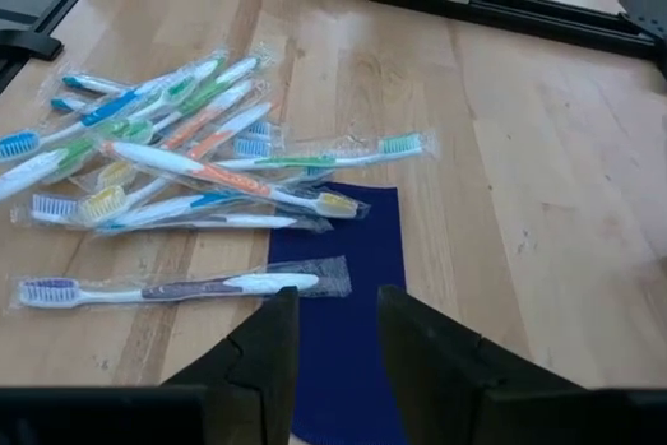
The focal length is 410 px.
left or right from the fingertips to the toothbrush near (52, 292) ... left
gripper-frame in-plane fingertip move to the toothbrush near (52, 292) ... left: 0.152 meters; down: 0.061 meters
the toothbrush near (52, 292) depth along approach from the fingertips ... 0.114 meters
